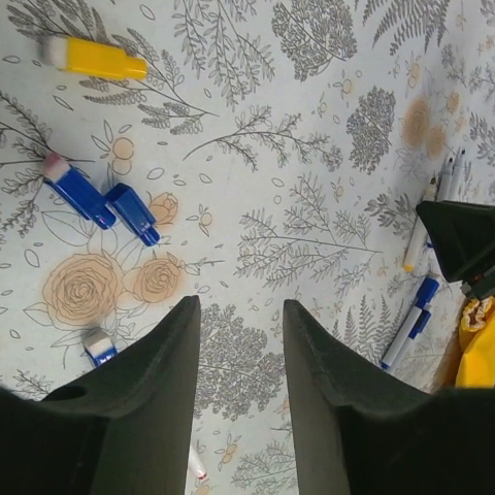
Gripper pointing at the yellow cap at pixel [92, 58] with under 1 inch of offset from its axis?
no

How far must the jaws travel forward to reach the level of the yellow cap at pixel [92, 58]?
Something like 3.6 inches.

